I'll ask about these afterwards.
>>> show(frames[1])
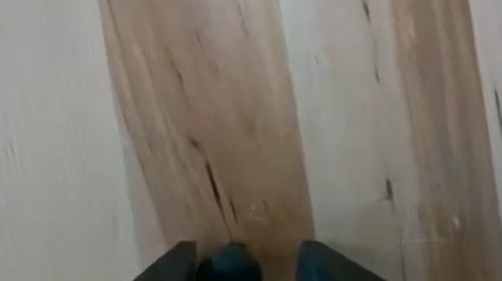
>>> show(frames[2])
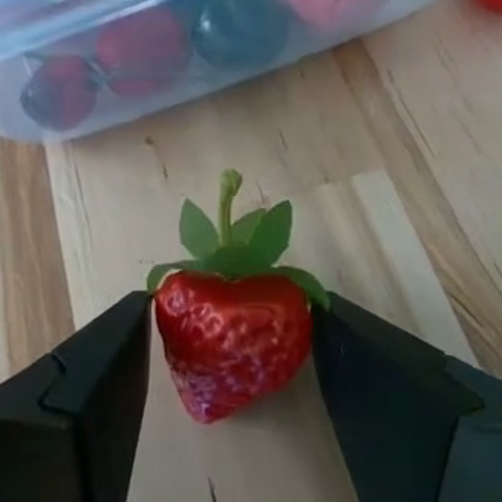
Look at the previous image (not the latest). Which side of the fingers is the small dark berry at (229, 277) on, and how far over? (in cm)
Left: 0.7cm

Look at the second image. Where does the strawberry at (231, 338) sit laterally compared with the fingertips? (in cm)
Left: 0.3cm

